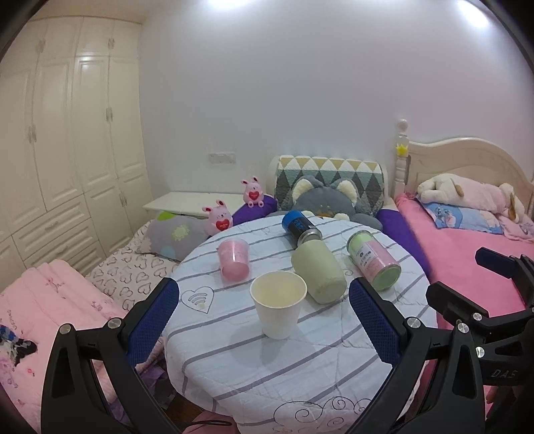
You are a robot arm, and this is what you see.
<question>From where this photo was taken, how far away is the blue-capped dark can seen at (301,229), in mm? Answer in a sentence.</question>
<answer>From where the picture was taken, the blue-capped dark can seen at (301,229) is about 458 mm away.</answer>
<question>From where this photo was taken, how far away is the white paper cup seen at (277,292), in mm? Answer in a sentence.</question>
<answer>From where the picture was taken, the white paper cup seen at (277,292) is about 289 mm away.</answer>
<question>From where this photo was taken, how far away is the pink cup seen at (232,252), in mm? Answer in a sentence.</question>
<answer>From where the picture was taken, the pink cup seen at (232,252) is about 388 mm away.</answer>
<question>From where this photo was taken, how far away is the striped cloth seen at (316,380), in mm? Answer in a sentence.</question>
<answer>From where the picture was taken, the striped cloth seen at (316,380) is about 195 mm away.</answer>
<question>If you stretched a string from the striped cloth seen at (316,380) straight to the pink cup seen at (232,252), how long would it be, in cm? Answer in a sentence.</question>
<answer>In the real scene, the striped cloth seen at (316,380) and the pink cup seen at (232,252) are separated by 26.9 cm, point to point.</answer>
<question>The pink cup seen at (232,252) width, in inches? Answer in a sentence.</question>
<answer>A gripper closing on the pink cup seen at (232,252) needs an opening of about 2.2 in.</answer>
